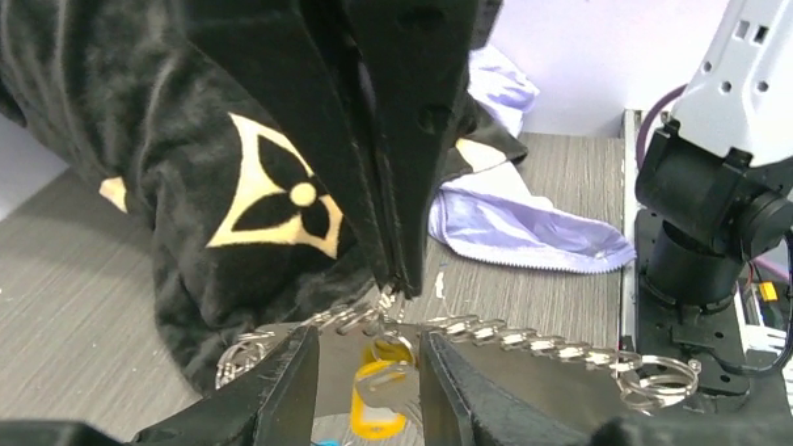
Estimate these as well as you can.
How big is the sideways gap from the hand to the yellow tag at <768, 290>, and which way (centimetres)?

right: 32.9 cm

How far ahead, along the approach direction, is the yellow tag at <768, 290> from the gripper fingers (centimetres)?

18.1 cm

